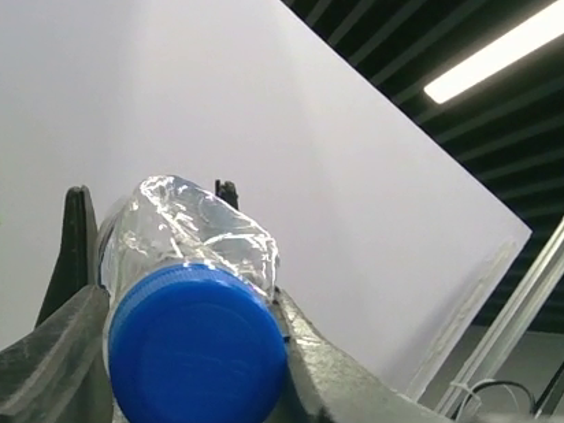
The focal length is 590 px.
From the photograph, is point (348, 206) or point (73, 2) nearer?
point (73, 2)

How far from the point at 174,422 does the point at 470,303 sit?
0.97 meters

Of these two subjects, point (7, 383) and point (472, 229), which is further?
point (472, 229)

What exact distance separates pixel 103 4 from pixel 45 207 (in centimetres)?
31.3

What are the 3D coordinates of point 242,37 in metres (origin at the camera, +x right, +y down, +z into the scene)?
(-0.063, -0.270, 0.929)

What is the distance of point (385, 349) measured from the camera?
3.090ft

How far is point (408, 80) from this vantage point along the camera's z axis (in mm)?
3115

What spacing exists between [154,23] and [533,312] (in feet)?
2.29

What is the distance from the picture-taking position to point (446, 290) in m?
1.00

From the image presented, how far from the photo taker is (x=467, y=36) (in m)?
2.66

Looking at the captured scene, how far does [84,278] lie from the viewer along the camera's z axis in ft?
0.84

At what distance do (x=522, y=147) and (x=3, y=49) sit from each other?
9.294 ft

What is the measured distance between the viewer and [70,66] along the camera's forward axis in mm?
824

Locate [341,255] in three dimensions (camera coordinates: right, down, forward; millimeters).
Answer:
(89, 68, 936)

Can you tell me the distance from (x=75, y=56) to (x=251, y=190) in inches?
12.64

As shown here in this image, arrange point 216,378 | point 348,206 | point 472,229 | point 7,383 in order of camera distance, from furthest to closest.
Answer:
point 472,229, point 348,206, point 216,378, point 7,383

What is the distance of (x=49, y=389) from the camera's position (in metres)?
0.08

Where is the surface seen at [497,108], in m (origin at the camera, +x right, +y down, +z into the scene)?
(0.997, -0.479, 2.933)

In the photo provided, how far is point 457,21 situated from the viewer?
101.09 inches

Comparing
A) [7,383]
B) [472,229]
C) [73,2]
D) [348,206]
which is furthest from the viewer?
[472,229]

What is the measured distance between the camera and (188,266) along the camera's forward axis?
0.11 meters

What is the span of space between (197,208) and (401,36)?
291.1 cm

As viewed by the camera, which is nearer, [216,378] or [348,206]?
[216,378]
